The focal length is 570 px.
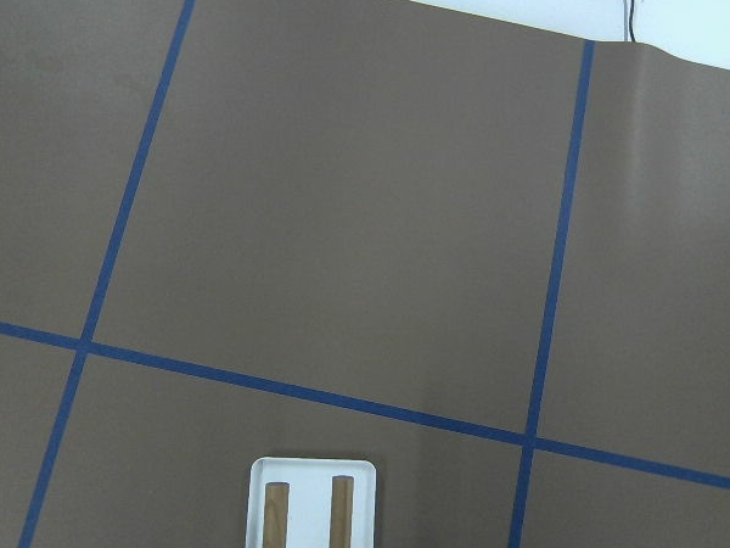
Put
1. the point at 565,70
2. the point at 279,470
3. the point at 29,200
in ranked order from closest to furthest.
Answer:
the point at 279,470 < the point at 29,200 < the point at 565,70

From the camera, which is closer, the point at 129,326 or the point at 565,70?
the point at 129,326

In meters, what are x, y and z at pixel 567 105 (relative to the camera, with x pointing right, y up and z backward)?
(0.200, 0.166, -0.558)

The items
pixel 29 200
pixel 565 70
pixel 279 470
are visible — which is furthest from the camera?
pixel 565 70

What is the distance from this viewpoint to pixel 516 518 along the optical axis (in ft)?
1.585

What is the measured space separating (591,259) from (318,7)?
36.6 cm

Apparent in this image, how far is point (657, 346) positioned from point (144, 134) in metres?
0.519

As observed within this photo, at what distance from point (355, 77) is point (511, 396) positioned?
338 mm

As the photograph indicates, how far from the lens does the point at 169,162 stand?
21.18 inches

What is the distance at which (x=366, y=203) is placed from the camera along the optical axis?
53.4 centimetres

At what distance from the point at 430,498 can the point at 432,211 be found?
0.257 meters

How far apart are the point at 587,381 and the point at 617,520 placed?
0.393 feet

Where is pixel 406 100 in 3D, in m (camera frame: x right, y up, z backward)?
(0.041, 0.170, -0.555)

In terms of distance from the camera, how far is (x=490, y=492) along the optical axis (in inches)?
19.16

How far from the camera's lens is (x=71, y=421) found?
0.491m

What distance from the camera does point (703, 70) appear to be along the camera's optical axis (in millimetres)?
569

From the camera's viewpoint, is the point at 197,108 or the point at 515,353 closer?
the point at 515,353

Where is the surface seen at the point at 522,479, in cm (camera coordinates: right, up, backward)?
(13.7, -17.9, -48.9)

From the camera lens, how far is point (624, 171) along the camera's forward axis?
0.546 m

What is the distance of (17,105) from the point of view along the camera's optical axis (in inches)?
21.49

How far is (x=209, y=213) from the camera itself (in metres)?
0.529

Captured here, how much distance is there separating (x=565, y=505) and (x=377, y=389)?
0.190 m

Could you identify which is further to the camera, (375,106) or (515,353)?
(375,106)
